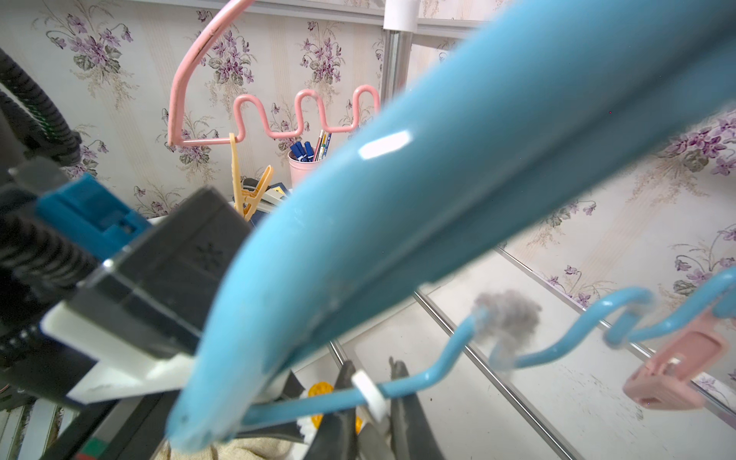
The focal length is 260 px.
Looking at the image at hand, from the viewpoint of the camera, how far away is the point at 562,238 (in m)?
0.538

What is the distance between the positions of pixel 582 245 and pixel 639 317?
51.0cm

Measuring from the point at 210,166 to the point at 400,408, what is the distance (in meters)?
0.749

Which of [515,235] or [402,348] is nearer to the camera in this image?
[515,235]

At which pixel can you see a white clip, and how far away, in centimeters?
[368,392], 7.8 centimeters

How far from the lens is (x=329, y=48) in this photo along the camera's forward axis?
67.3 cm

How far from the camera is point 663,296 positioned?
434mm

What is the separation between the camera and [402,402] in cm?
7.4

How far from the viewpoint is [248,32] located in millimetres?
571

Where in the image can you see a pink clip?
[673,370]

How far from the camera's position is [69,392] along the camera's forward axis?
0.298 ft

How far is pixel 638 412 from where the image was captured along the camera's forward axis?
0.351 m

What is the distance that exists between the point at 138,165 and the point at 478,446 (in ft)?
2.630

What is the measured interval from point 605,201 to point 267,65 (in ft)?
2.500

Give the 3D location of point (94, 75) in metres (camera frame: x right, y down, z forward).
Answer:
(-0.517, -0.267, 0.483)

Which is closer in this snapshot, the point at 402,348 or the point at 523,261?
the point at 402,348

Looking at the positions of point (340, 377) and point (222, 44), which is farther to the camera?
point (222, 44)

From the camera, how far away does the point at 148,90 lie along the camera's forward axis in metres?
0.531

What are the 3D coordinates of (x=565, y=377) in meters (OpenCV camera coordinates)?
(0.287, 0.205, 0.380)
